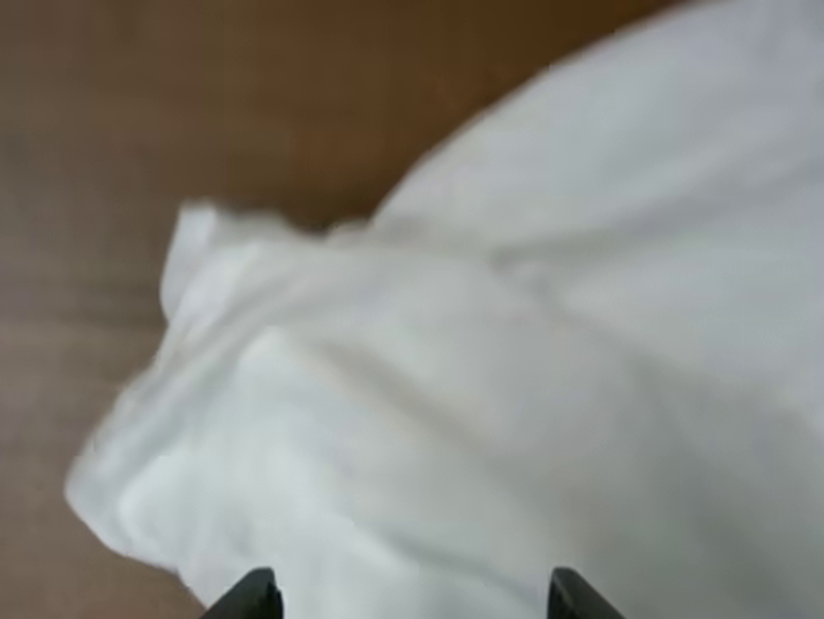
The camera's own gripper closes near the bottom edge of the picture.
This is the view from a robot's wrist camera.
[request] Am I to the right of the white cloth seen at (582, 367), meaning I should slide left?
1. No
2. Yes
[reply] 1.
[request] What's the approach-axis offset to the white cloth seen at (582, 367) from the fingertips?
1. 50 millimeters
2. 104 millimeters
[reply] 2.
